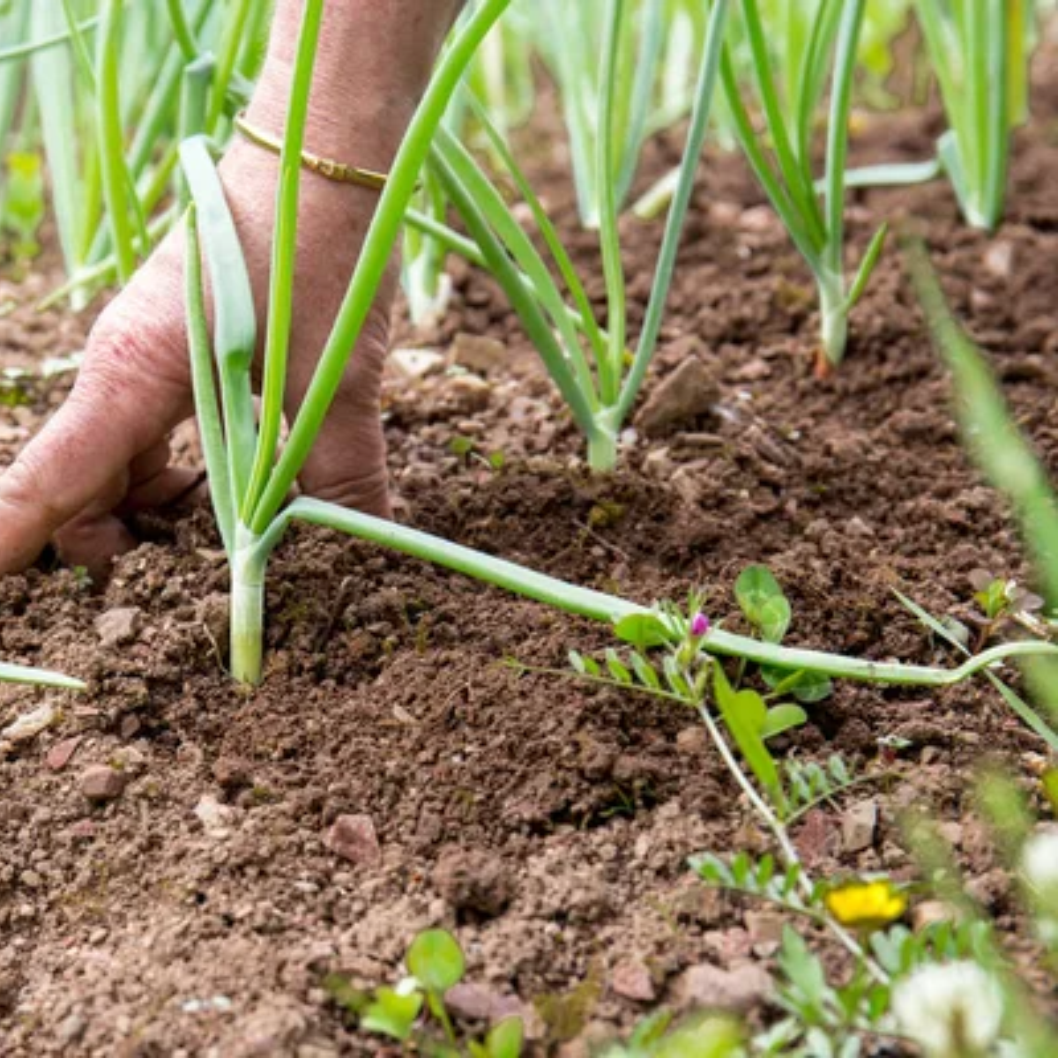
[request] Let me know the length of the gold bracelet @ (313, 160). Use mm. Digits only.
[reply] 57
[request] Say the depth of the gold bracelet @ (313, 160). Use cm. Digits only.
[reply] 89.4
